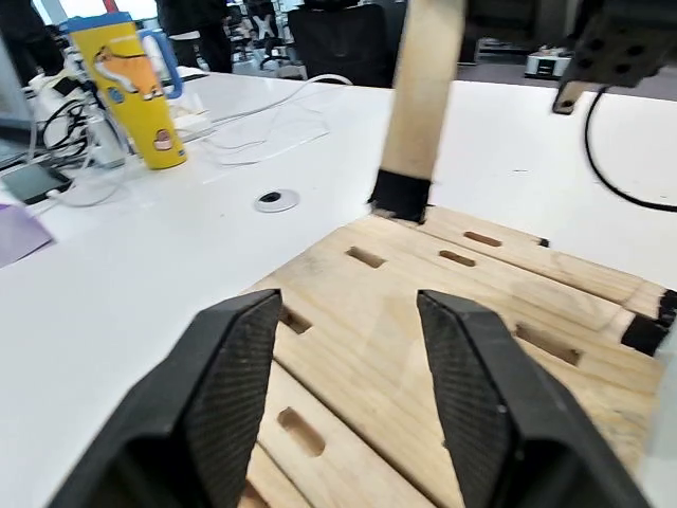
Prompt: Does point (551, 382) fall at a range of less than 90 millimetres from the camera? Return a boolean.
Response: true

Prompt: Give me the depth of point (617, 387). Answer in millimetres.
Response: 162 millimetres

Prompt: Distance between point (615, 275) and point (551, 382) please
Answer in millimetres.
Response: 221 millimetres

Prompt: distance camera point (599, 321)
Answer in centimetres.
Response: 19.4 centimetres

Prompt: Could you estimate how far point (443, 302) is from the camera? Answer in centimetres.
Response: 8.3 centimetres

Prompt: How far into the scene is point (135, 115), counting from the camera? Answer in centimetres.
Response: 49.1 centimetres

